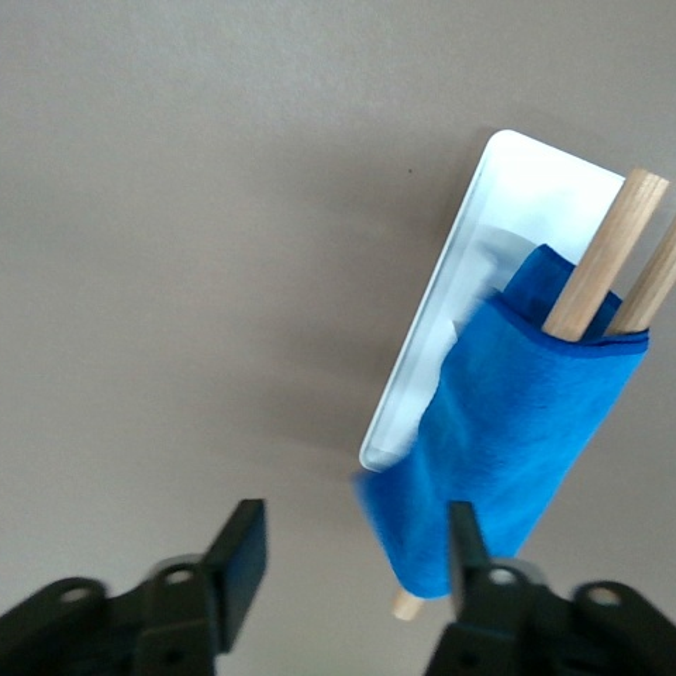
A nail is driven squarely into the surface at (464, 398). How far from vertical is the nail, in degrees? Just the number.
74
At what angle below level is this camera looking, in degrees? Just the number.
69
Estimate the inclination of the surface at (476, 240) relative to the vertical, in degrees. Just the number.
88
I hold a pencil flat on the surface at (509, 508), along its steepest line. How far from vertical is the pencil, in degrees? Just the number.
57
